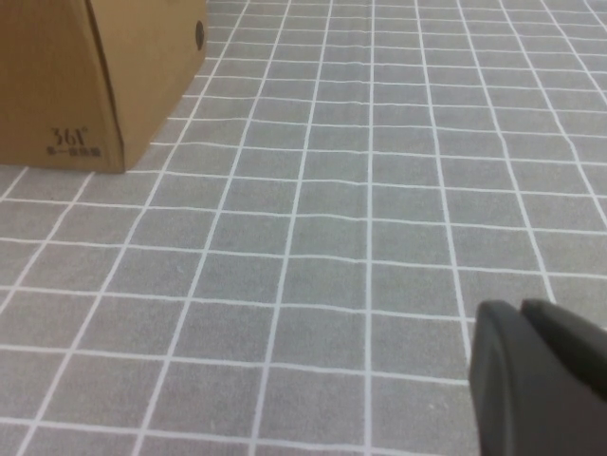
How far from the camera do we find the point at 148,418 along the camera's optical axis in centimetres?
25.1

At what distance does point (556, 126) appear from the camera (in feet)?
1.412

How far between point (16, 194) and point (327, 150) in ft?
0.697

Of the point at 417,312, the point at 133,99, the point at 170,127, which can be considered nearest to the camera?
the point at 417,312

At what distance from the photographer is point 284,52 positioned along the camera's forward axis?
54.3 cm

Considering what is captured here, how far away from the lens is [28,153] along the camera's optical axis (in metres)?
0.396

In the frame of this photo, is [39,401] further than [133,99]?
No

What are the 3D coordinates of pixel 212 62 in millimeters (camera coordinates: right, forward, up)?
(-77, 532, 159)

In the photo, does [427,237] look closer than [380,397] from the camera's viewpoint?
No

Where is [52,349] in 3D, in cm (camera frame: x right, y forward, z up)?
(-11.9, 28.1, -5.6)

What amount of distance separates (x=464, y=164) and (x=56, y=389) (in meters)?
0.288

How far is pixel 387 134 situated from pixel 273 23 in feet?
0.793

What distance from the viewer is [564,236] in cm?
33.8

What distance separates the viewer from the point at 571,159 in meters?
0.398

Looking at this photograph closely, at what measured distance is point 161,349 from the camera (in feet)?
0.917

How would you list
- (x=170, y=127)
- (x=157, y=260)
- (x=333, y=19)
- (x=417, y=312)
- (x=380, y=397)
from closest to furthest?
(x=380, y=397) < (x=417, y=312) < (x=157, y=260) < (x=170, y=127) < (x=333, y=19)

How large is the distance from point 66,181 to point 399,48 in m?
0.326

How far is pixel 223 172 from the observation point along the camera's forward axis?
0.396 metres

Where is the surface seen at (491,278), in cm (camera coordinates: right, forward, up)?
(10.7, 31.2, -2.4)

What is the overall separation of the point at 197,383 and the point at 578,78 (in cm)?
41.2

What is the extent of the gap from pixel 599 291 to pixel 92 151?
0.321m

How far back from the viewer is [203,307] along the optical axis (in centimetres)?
30.0

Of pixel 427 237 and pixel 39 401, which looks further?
pixel 427 237
